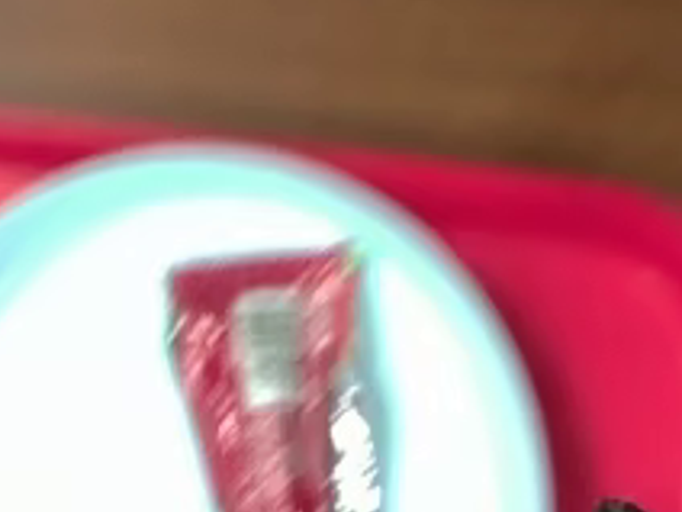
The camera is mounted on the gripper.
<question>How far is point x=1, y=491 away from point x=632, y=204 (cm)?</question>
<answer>My estimate is 18.8 centimeters.</answer>
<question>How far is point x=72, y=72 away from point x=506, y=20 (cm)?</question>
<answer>My estimate is 13.5 centimeters.</answer>
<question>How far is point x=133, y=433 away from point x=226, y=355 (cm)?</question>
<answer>My estimate is 3.5 centimeters.</answer>
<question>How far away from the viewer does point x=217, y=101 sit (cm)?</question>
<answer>About 31.5 centimeters from the camera.</answer>
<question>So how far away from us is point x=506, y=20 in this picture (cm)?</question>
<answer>31.2 centimeters, roughly.</answer>
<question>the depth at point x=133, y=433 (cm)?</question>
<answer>About 28.9 centimeters.</answer>
